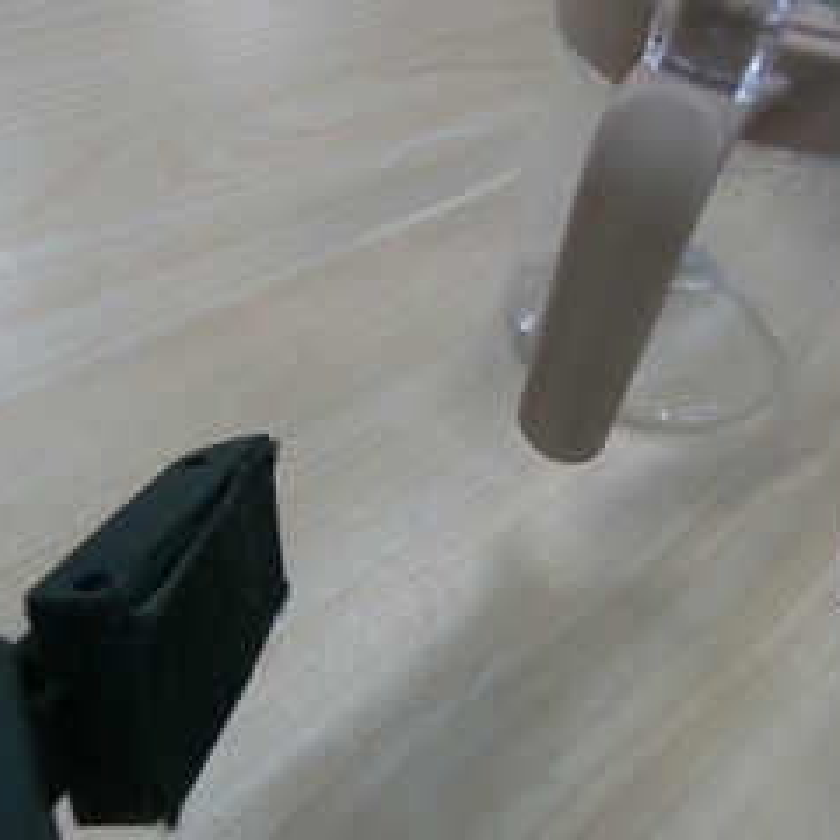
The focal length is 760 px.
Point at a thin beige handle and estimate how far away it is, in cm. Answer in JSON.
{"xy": [670, 131], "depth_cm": 10.2}
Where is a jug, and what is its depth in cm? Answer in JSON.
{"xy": [750, 117], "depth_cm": 10.9}
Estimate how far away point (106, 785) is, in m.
0.066
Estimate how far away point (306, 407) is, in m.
0.173
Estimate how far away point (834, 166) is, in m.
0.126
